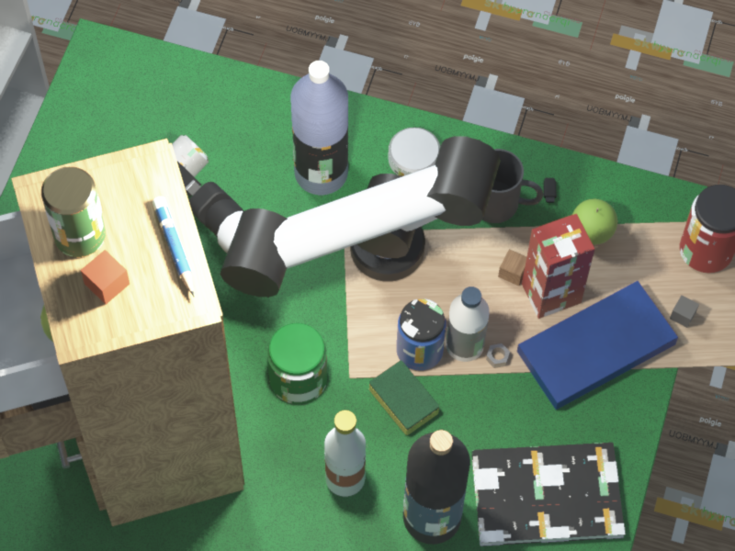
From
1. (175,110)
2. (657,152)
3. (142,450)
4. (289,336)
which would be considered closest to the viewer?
(142,450)

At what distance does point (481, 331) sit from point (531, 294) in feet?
0.477

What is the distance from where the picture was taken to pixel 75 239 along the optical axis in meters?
2.380

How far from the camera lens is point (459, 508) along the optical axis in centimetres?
280.5

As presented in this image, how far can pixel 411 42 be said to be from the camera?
13.672ft

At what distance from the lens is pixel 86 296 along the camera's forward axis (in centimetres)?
240.5

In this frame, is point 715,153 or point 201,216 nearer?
point 201,216

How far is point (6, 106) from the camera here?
3.803m

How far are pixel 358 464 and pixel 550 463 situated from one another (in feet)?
1.018

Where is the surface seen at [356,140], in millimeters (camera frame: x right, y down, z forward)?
(-19, -224, 3205)

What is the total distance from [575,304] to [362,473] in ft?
1.499

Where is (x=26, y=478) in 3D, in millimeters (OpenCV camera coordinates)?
(-516, 308, 2937)

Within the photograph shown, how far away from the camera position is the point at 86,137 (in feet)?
10.504

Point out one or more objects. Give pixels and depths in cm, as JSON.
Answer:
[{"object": "bottle", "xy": [344, 455], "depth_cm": 279.4}, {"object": "nut", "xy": [499, 349], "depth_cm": 302.6}]

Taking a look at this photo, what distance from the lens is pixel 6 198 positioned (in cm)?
314.9

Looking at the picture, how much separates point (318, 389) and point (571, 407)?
393mm

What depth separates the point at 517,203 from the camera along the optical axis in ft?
10.252

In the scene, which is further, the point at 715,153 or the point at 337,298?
the point at 715,153
